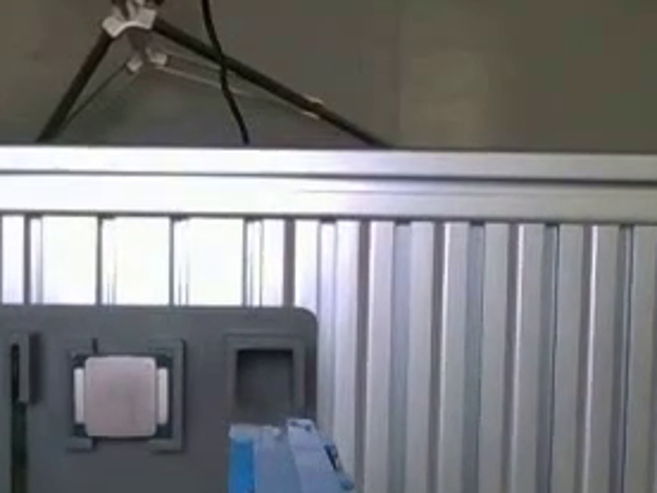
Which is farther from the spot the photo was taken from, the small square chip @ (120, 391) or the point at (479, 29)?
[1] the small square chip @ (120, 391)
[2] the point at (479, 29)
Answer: 2
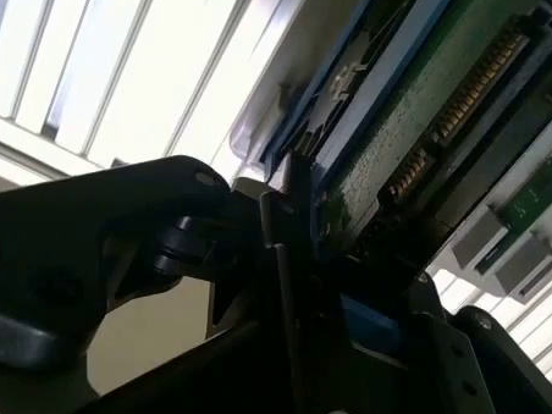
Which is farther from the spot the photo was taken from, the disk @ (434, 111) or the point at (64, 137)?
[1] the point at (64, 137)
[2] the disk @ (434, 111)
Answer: 1
